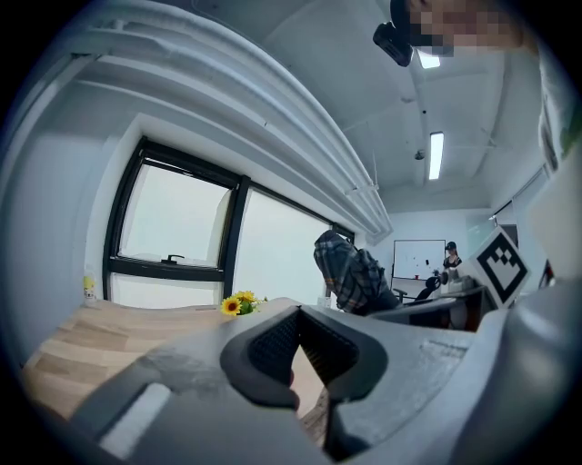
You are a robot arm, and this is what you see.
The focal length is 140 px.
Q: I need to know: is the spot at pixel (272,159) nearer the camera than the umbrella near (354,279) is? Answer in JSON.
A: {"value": false}
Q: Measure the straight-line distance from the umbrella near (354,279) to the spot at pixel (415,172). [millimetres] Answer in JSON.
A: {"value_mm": 3801}
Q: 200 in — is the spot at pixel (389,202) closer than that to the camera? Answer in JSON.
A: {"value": true}
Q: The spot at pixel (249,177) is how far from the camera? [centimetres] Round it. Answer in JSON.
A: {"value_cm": 118}
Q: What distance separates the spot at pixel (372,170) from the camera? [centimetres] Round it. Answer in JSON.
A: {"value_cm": 270}
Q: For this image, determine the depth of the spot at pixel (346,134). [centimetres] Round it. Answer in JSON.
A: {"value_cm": 194}
